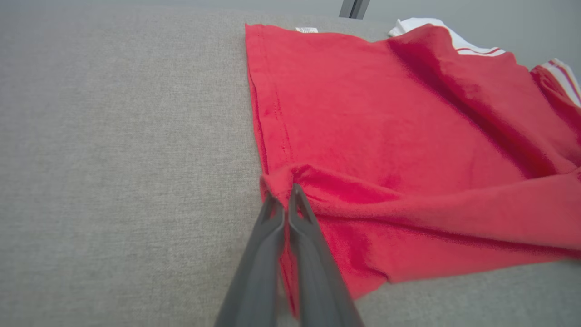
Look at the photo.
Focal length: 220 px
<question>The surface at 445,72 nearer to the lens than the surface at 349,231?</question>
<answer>nope</answer>
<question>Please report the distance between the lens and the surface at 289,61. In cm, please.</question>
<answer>around 19.8 cm</answer>
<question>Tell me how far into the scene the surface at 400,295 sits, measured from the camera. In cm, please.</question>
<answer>around 11.8 cm</answer>
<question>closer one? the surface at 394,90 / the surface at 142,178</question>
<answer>the surface at 142,178</answer>
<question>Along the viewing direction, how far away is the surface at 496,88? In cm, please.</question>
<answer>around 22.3 cm</answer>
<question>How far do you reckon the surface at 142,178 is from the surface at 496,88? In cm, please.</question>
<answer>around 32.9 cm</answer>
